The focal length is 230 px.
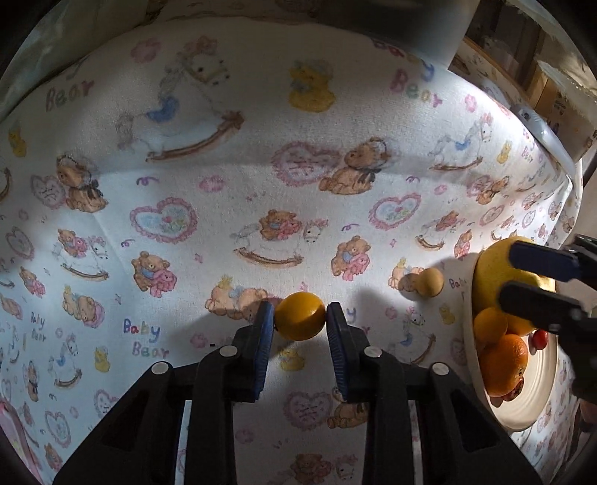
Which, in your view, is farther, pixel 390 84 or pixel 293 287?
pixel 293 287

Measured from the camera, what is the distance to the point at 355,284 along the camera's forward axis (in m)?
0.158

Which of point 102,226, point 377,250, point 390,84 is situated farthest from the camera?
point 377,250

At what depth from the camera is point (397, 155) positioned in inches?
3.60

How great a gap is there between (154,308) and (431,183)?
189mm

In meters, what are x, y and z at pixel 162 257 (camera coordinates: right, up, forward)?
(-0.078, -0.005, 0.117)

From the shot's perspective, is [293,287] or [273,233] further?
[293,287]

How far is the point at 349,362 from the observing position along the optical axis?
74mm

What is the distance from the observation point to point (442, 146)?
88 millimetres

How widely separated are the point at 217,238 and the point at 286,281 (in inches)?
2.13

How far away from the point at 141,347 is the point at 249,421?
0.082 m

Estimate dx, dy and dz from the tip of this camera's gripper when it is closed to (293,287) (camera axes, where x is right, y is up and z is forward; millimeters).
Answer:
(-2, 9, 19)

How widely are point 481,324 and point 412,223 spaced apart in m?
0.089

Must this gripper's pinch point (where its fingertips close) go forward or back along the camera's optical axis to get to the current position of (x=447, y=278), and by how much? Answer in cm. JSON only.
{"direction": "forward", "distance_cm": 4.5}

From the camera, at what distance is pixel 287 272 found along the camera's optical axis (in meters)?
0.147

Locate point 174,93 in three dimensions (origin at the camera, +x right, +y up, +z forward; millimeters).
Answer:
(-39, 49, 52)

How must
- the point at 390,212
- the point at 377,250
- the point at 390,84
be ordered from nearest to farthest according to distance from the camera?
the point at 390,84 < the point at 390,212 < the point at 377,250

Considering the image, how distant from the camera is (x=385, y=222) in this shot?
0.139 metres

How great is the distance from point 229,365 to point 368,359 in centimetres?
5.0

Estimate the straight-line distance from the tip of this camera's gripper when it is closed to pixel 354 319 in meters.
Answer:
0.044

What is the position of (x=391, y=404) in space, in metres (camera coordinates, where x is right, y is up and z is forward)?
(0.028, -0.046, 0.052)

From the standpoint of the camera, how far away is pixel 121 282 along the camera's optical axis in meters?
0.118

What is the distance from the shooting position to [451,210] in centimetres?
14.1

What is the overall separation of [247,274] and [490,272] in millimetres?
181

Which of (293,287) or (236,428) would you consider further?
(293,287)

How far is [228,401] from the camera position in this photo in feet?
0.191

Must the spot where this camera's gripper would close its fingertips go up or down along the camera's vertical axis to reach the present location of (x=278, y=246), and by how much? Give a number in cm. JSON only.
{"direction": "up", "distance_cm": 3.6}
